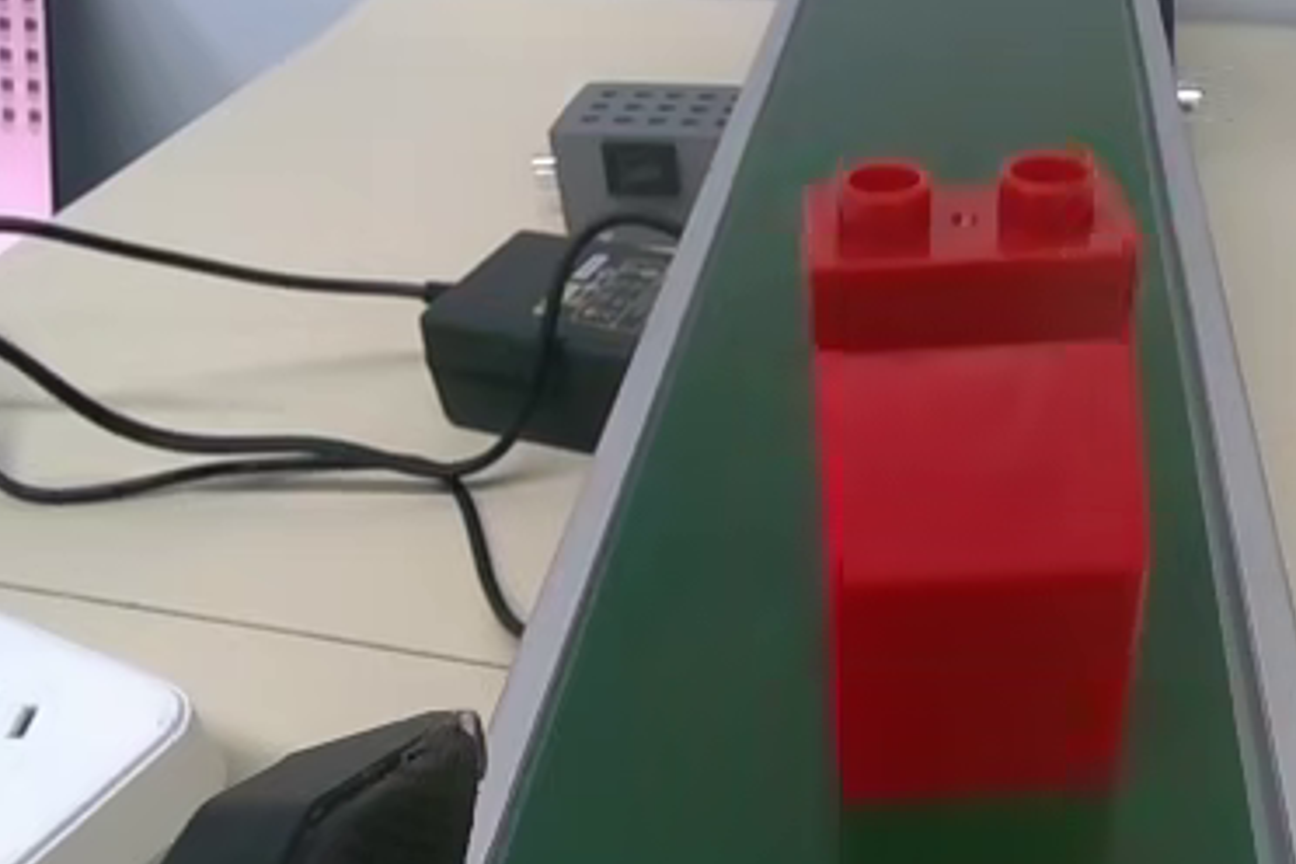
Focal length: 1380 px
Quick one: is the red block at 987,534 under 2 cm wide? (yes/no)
No.
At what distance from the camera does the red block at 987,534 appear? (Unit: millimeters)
134
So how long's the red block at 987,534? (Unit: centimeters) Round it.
7
